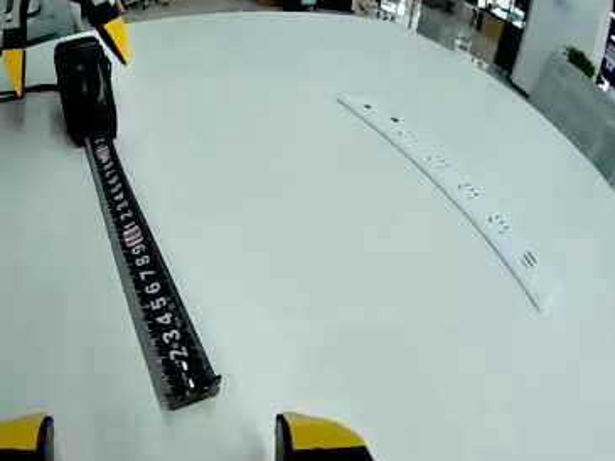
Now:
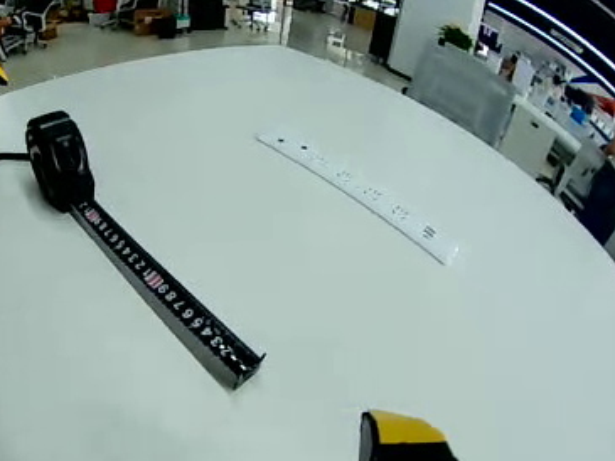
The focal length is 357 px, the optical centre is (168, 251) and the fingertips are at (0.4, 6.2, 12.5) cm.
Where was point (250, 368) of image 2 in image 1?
[201, 388]
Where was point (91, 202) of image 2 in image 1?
[109, 139]
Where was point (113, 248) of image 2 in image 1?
[108, 191]
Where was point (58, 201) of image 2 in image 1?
[75, 133]
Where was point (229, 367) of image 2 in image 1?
[170, 380]
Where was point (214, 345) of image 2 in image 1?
[166, 341]
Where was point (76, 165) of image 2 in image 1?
[94, 94]
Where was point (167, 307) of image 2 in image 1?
[132, 273]
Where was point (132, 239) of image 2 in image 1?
[128, 184]
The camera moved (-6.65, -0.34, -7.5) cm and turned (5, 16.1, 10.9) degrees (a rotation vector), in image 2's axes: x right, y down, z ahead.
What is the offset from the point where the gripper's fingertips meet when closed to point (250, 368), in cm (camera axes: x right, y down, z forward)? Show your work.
Same point in image 1: (201, 388)
Lens distortion: small
Without the rotation = (201, 388) rotated by (-5, -16.1, -10.9) degrees = (129, 426)
Disparity in x = 129 - 250 = -121 px
Pixels from centre = 129 - 168 = -39 px
Depth = (focal length · move right - pixels from centre · move ahead) / disparity = (357 · (-6.65) - (-39) · (-7.5)) / (-121) = (-2374.05 - 292.5) / (-121) = -2666.55 / (-121) = 22.0 cm
Right of the camera ≈ 5.4 cm
Down from the camera ≈ 7.6 cm
From the fingertips = (right, down, depth) - fingertips = (5.4, 7.6, 22.0) - (0.4, 6.2, 12.5) = (5.0, 1.4, 9.5) cm
Would closing now pinch that exact spot? no
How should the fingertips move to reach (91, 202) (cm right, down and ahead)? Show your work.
Same point in image 1: (109, 139)
Lens distortion: small
Without the rotation = (109, 139) rotated by (-5, -16.1, -10.9) degrees = (-18, 187)
Disparity in x = -18 - 91 = -109 px
Pixels from centre = -18 - 168 = -186 px
Depth = (focal length · move right - pixels from centre · move ahead) / disparity = (357 · (-6.65) - (-186) · (-7.5)) / (-109) = (-2374.05 - 1395) / (-109) = -3769.05 / (-109) = 34.6 cm
Right of the camera = (x - centre x) · depth / focal length = (91 - 168) · 34.6 / 357 = -7.5 cm
Down from the camera = (y - centre y) · depth / focal length = (202 - 251) · 34.6 / 357 = -4.7 cm
From the fingertips = (right, down, depth) - fingertips = (-7.5, -4.7, 34.6) - (0.4, 6.2, 12.5) = (-7.9, -10.9, 22.1) cm
Would closing now pinch that exact spot? no
